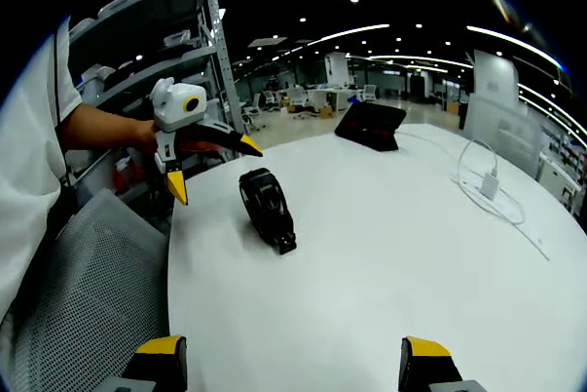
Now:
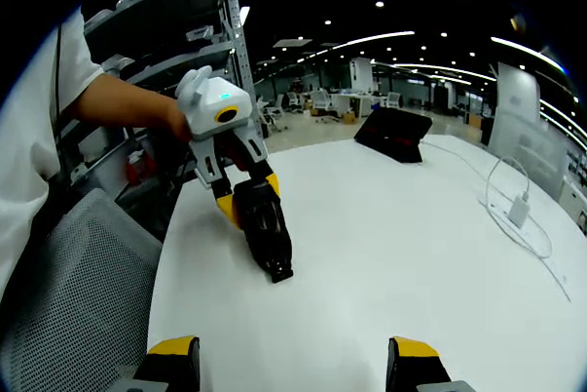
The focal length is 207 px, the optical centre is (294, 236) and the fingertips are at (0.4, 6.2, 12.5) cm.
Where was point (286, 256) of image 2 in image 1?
[289, 231]
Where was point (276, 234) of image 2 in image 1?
[281, 213]
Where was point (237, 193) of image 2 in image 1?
[243, 182]
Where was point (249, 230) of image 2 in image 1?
[256, 213]
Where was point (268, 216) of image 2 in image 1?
[272, 200]
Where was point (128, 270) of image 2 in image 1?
[139, 265]
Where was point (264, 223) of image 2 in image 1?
[271, 204]
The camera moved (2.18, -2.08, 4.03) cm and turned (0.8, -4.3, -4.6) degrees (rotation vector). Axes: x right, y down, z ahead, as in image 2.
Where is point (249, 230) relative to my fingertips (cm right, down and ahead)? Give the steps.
Same point in image 1: (256, 213)
Lens distortion: small
With the camera's turn undone = (256, 213) rotated by (-0.8, 4.3, 4.6) degrees = (274, 214)
Disparity in x = 274 - 249 = 25 px
Pixels from centre = 274 - 294 = -20 px
Depth = (focal length * move right - pixels from centre * move ahead) / disparity = (207 * 2.18 - (-20) * 4.03) / 25 = (451.26 - (-80.6)) / 25 = 531.86 / 25 = 21.3 cm
Right of the camera = (x - centre x) * depth / focal length = (249 - 294) * 21.3 / 207 = -4.6 cm
Down from the camera = (y - centre y) * depth / focal length = (230 - 236) * 21.3 / 207 = -0.6 cm
From the fingertips = (right, down, depth) - fingertips = (-4.6, -0.6, 21.3) - (0.4, 6.2, 12.5) = (-5.0, -6.8, 8.8) cm
Would closing now pinch that exact spot? no
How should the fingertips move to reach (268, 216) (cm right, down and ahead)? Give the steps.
Same point in image 1: (272, 200)
Lens distortion: small
With the camera's turn undone = (272, 200) rotated by (-0.8, 4.3, 4.6) degrees = (290, 202)
Disparity in x = 290 - 268 = 22 px
Pixels from centre = 290 - 294 = -4 px
Depth = (focal length * move right - pixels from centre * move ahead) / disparity = (207 * 2.18 - (-4) * 4.03) / 22 = (451.26 - (-16.12)) / 22 = 467.38 / 22 = 21.2 cm
Right of the camera = (x - centre x) * depth / focal length = (268 - 294) * 21.2 / 207 = -2.7 cm
Down from the camera = (y - centre y) * depth / focal length = (216 - 236) * 21.2 / 207 = -2.0 cm
From the fingertips = (right, down, depth) - fingertips = (-2.7, -2.0, 21.2) - (0.4, 6.2, 12.5) = (-3.1, -8.2, 8.7) cm
Would closing now pinch that exact spot? no
